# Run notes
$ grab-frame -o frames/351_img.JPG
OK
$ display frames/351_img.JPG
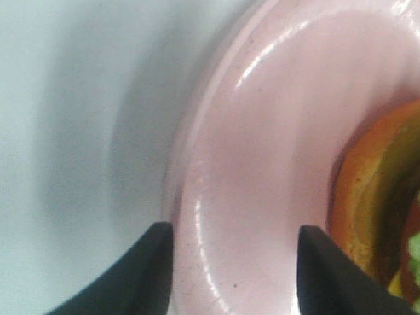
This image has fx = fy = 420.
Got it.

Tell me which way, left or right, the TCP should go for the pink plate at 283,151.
right

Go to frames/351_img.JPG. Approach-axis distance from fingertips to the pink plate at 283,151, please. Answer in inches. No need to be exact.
2 in

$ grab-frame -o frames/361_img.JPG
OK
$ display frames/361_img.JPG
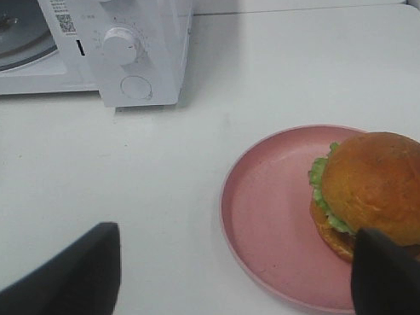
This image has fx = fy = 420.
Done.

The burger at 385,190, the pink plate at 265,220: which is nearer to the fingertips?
the burger

